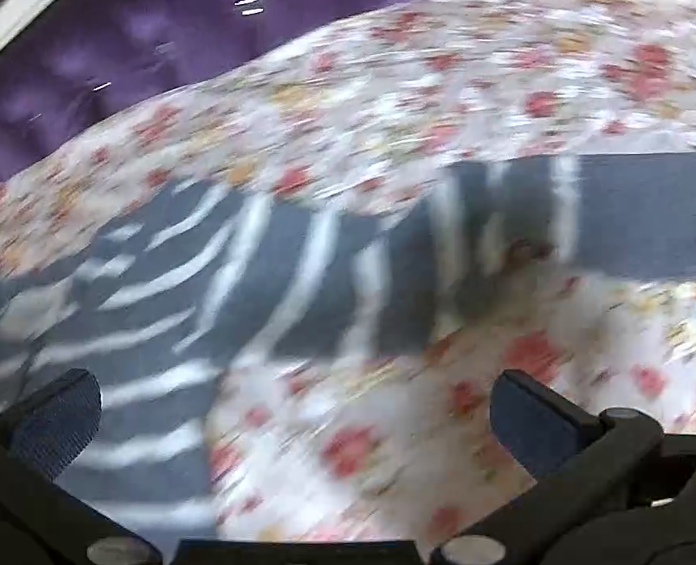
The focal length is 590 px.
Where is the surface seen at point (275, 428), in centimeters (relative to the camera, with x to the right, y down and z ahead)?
(-3.2, 6.7, 26.8)

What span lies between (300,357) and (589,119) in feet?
0.659

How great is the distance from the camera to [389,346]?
0.270 metres

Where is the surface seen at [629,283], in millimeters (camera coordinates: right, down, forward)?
(119, 2, 234)

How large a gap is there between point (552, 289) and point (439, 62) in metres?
0.220

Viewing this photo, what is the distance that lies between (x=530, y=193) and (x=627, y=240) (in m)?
0.060

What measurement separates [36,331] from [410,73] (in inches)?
12.64

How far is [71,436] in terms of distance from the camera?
0.110m

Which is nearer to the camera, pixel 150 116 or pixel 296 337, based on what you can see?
pixel 296 337

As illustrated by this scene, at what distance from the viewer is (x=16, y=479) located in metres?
0.067

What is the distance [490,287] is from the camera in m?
0.267

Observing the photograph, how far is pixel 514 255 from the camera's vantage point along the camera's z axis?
0.271 meters

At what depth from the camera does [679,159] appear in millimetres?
257

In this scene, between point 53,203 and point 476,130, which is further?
point 53,203

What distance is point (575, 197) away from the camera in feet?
0.901

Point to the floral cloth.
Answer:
(654, 31)

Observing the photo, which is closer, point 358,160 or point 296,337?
point 296,337

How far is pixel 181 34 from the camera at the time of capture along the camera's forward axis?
52.4cm
